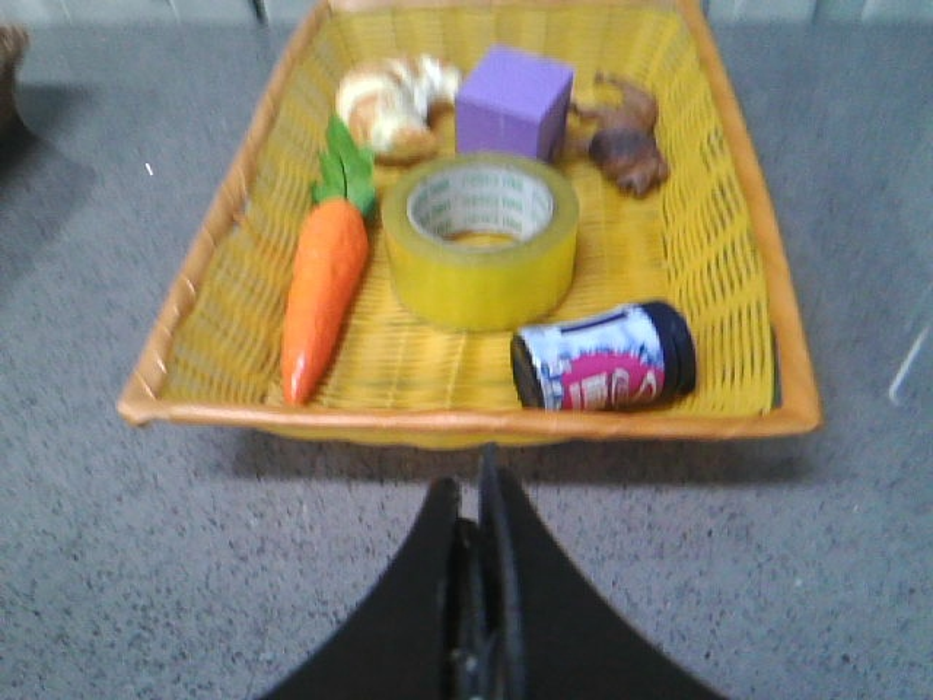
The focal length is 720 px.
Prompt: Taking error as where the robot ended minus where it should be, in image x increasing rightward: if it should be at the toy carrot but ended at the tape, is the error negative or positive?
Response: positive

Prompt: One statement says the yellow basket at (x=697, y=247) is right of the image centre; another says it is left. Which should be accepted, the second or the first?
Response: the first

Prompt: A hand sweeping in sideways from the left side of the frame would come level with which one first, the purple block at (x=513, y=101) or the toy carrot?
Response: the toy carrot

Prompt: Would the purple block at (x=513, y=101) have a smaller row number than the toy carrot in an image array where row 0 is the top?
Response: yes

